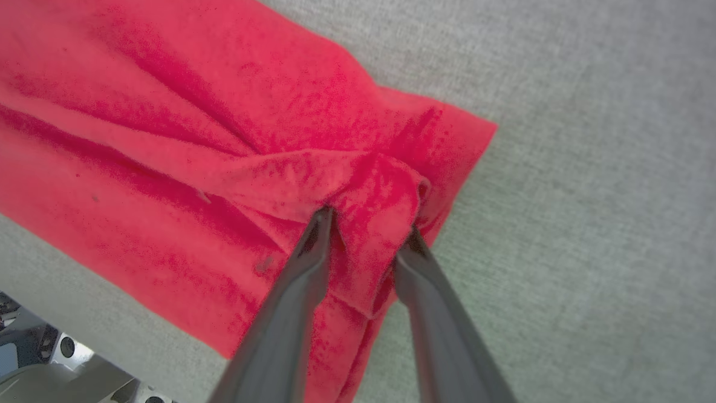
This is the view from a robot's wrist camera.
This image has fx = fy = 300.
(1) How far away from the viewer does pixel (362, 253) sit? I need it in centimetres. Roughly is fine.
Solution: 9 cm
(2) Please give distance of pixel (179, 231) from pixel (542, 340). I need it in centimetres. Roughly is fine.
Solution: 14 cm
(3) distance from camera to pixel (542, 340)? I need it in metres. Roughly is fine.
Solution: 0.10 m
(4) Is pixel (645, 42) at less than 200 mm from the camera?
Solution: yep
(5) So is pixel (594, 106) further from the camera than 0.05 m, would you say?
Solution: yep
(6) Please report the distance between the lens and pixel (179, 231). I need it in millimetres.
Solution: 109 mm
